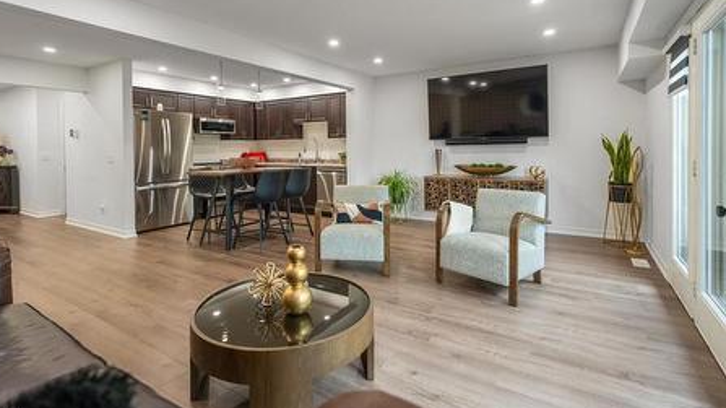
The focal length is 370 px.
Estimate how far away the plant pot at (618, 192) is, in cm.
401.6
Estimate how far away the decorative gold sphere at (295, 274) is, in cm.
180.6
